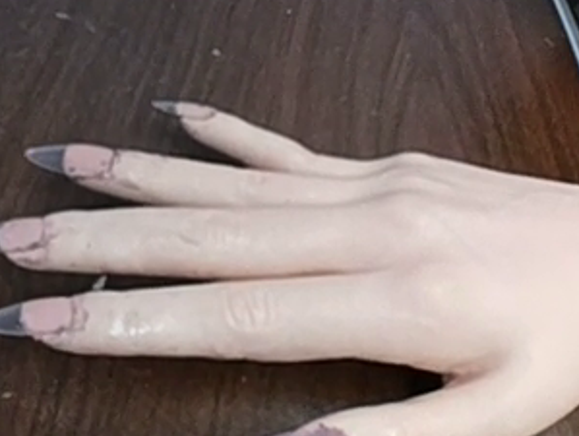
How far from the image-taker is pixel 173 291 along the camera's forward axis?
132 mm

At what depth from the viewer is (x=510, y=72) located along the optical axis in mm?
271

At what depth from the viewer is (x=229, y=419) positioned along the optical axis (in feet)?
0.476

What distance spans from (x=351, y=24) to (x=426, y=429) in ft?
0.567

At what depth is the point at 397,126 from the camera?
0.224 meters

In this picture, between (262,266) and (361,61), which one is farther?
(361,61)

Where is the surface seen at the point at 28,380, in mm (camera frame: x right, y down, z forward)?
(-58, 37, 135)

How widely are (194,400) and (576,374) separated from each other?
94 millimetres

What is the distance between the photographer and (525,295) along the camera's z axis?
14.9 centimetres

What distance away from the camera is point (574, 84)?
28.5 cm

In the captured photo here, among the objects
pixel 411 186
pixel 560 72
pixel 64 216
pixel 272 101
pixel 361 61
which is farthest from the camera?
pixel 560 72

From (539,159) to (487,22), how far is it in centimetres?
8.9

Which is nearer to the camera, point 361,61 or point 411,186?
point 411,186

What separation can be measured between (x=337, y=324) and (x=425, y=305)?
0.020m

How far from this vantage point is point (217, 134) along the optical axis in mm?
179

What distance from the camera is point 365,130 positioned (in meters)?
0.217

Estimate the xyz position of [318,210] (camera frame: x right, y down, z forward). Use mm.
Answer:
(7, -2, 155)

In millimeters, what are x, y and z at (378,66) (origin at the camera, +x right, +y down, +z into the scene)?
(34, -57, 242)

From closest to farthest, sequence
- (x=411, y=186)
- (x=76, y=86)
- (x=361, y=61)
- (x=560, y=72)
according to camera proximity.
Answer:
(x=411, y=186) < (x=76, y=86) < (x=361, y=61) < (x=560, y=72)

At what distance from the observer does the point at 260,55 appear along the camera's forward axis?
0.225 metres

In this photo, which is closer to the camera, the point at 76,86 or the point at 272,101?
the point at 76,86

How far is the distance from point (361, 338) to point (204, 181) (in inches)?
2.14

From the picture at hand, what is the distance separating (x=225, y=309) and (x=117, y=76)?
3.92 inches
